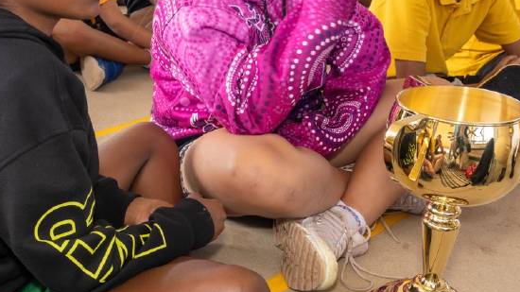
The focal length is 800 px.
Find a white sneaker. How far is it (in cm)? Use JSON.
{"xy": [320, 246], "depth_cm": 125.9}
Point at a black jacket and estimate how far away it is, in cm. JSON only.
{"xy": [7, 166], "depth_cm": 90.5}
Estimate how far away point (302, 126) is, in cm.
145.4
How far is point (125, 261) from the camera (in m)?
1.00
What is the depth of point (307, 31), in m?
1.26
